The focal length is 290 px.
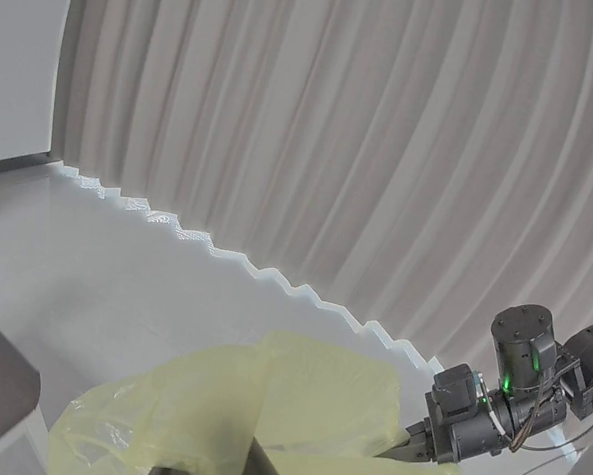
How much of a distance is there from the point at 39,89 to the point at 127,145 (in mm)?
773

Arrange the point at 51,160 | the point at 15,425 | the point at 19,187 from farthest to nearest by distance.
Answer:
the point at 51,160
the point at 19,187
the point at 15,425

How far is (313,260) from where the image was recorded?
1371 millimetres

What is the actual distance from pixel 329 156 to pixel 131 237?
983 millimetres

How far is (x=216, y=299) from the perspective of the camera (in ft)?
3.627

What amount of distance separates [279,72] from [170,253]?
93.3 cm

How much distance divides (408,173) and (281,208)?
55.7 centimetres

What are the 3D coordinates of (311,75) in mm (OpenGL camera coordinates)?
(94, 693, -1190)

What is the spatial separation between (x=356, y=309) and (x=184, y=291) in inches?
32.71

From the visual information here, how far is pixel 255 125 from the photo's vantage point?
1224mm

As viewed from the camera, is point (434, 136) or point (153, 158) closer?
point (434, 136)

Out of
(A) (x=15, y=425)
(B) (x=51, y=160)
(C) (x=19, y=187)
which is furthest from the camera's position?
(B) (x=51, y=160)

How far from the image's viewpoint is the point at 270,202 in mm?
1359

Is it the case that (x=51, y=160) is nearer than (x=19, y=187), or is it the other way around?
(x=19, y=187)

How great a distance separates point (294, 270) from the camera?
1400 mm

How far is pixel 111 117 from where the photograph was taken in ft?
4.274

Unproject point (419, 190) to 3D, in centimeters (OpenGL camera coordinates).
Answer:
(51.7, 19.8, -121.1)

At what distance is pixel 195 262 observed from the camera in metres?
1.265

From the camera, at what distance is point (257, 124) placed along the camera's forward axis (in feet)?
4.005

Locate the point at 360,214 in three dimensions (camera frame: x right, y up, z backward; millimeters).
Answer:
(281, 101, -1297)

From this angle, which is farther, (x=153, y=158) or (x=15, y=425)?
(x=153, y=158)

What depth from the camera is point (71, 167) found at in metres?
1.487

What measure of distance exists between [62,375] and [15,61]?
1.725m
